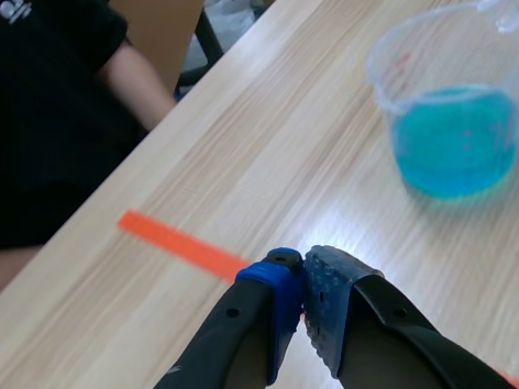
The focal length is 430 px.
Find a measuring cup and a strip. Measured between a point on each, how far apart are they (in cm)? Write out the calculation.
Measuring cup: pixel (453, 74), depth ~ 28.8 cm
Strip: pixel (186, 247), depth ~ 34.2 cm
Difference across the image ~ 22.2 cm
Depth difference = 34.2 - 28.8 = 5.4 cm
Total distance = sqrt(difference across the image**2 + depth difference**2) = sqrt(22.2**2 + 5.4**2) = 22.8 cm
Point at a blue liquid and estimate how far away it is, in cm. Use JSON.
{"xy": [455, 146], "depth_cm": 24.1}
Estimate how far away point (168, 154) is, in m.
0.426
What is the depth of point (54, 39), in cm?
57.4
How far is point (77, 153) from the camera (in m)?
0.568
